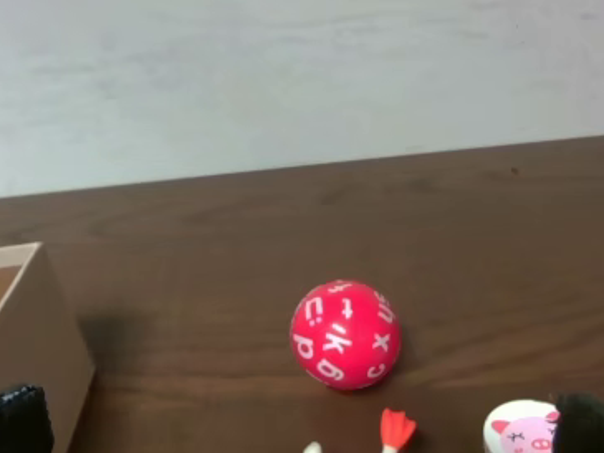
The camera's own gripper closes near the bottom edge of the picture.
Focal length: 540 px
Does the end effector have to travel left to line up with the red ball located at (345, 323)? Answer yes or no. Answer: no
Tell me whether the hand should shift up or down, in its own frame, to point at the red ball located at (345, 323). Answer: down
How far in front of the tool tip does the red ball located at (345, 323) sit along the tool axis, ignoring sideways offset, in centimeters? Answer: 16.8 cm
